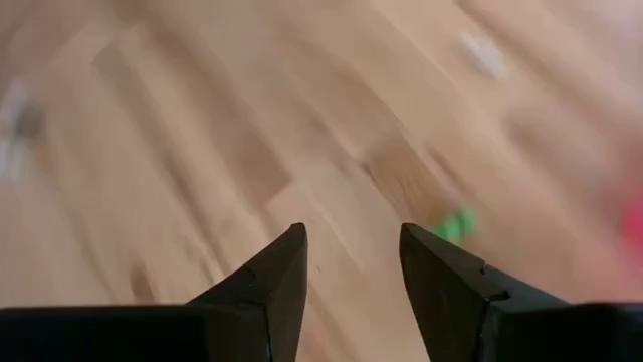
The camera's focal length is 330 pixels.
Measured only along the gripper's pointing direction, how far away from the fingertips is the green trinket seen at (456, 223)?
9.9 cm
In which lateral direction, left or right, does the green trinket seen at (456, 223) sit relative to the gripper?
Right
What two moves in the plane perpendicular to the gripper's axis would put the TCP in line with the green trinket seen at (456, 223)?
7.6 cm to the right, 4.8 cm down
